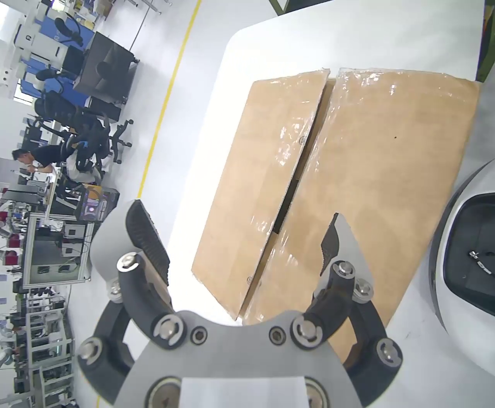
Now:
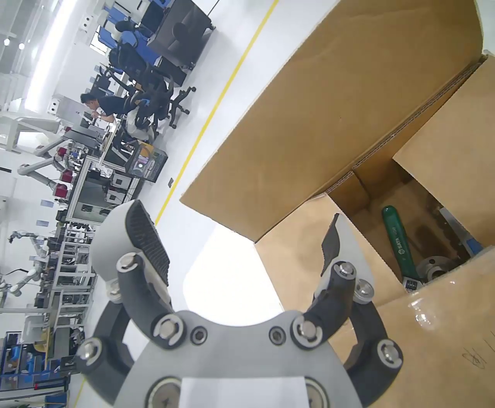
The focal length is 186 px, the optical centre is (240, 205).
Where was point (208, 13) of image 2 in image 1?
[129, 48]
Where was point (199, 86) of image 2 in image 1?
[136, 118]
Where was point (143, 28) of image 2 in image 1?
[66, 73]
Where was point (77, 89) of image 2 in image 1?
[8, 147]
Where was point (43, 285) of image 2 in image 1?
[18, 367]
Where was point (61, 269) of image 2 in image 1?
[33, 345]
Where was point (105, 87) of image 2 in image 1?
[37, 138]
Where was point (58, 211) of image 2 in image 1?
[14, 283]
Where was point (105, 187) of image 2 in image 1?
[58, 241]
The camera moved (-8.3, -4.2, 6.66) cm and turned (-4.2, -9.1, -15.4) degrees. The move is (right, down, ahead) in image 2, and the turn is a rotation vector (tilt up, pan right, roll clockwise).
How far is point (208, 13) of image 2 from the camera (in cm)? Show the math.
Match in image 1: (129, 48)
Lens distortion: too large to triangulate
Estimated depth ≈ 303.8 cm
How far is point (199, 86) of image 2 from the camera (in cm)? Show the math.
Match in image 1: (136, 118)
Lens distortion: small
Corrected for the turn = (136, 118) rotated by (4.2, 9.1, 15.4) degrees = (195, 87)
Shift in x = 195 − 199 = -4 px, too small to triangulate
Estimated depth ≈ 250.3 cm
